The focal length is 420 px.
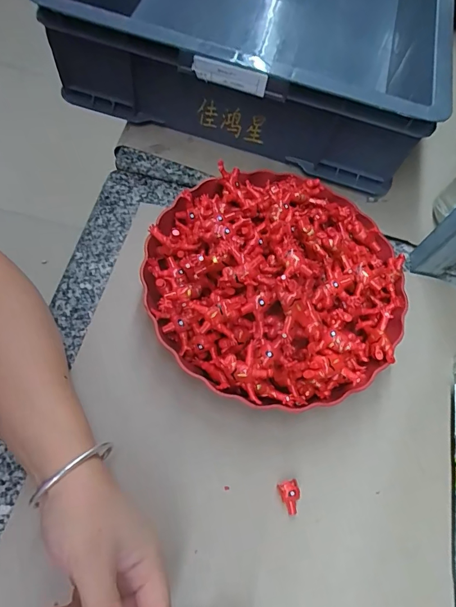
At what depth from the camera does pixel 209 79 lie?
0.432m

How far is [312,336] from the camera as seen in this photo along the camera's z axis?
333mm

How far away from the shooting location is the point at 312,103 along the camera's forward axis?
42.9 centimetres

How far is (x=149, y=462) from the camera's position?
1.152 ft

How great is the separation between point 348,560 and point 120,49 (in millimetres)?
509

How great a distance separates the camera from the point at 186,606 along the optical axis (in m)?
0.310

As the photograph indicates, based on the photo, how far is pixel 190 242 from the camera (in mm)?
389

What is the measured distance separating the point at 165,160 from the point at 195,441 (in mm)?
326

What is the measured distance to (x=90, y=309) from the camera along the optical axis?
0.403 meters

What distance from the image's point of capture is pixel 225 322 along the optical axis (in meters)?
0.333

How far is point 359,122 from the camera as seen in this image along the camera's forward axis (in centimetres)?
43.6

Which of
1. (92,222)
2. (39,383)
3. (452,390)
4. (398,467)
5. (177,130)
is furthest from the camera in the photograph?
(177,130)

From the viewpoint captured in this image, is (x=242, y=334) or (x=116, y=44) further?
(x=116, y=44)

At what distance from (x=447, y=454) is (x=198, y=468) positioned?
224 mm

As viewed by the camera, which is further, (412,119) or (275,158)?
(275,158)

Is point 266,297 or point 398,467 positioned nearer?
point 266,297

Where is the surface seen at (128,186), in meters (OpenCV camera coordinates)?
(-0.115, -0.136, 0.480)

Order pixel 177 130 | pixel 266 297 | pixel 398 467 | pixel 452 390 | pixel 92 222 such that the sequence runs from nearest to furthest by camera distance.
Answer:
pixel 266 297
pixel 398 467
pixel 452 390
pixel 92 222
pixel 177 130

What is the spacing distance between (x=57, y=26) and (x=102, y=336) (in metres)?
0.303

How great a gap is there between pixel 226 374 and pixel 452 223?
10.76 inches

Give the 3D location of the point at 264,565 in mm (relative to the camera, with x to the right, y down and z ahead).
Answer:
(29, 208, 329)

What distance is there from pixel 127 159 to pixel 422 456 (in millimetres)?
441

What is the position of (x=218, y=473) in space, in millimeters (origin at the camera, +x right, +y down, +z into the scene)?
(-8, 145, 353)
